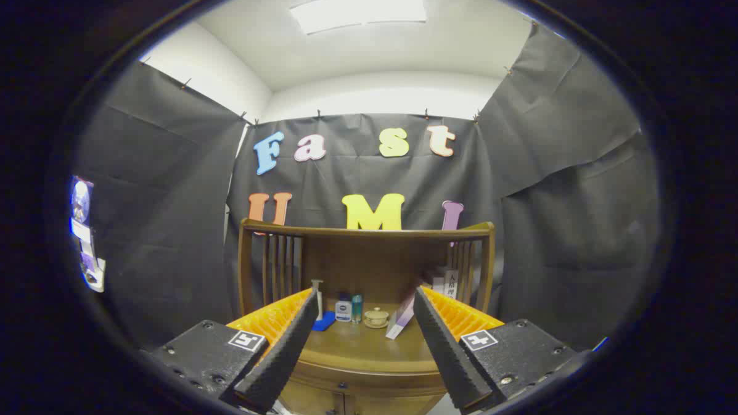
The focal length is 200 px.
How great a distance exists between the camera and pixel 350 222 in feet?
3.44

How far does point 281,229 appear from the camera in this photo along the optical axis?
15.54 inches

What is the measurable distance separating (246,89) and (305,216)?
224.0cm

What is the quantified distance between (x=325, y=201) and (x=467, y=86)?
2014 millimetres

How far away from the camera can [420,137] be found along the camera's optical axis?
1166 mm

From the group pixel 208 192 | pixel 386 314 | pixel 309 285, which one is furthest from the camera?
pixel 208 192

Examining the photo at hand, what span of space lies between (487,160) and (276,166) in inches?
53.64

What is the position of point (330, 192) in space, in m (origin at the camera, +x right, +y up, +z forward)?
(-0.215, 0.096, 1.106)

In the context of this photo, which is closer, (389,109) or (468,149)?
(468,149)

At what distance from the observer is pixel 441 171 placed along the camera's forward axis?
1.08 meters

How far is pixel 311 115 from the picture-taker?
1.41m

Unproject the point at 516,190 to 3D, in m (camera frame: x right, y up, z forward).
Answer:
(0.724, 0.102, 0.769)

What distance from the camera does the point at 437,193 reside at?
1049 millimetres

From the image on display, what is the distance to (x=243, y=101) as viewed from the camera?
1699 mm

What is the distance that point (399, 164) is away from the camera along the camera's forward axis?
112.3cm

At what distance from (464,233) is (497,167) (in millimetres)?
896

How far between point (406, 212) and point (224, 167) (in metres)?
1.26

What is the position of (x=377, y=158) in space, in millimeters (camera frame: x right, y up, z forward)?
(52, 337, 1149)

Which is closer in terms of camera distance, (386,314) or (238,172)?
(386,314)

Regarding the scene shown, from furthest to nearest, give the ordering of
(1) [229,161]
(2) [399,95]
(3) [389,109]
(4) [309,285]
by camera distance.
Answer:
(2) [399,95] > (3) [389,109] > (1) [229,161] > (4) [309,285]

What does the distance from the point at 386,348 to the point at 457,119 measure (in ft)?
4.97

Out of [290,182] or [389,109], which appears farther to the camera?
[389,109]

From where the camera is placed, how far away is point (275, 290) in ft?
1.68
